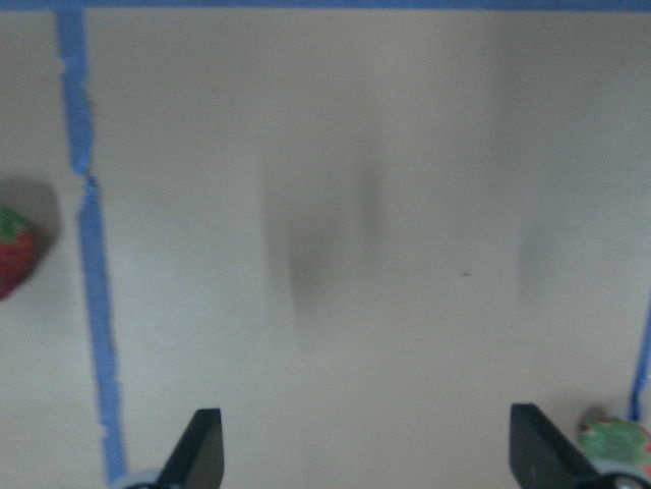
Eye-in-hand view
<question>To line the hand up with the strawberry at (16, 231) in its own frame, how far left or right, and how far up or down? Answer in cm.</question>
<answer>Left: 12.1 cm, then up: 6.2 cm</answer>
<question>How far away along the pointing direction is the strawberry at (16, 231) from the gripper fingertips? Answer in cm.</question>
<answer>0.9 cm</answer>
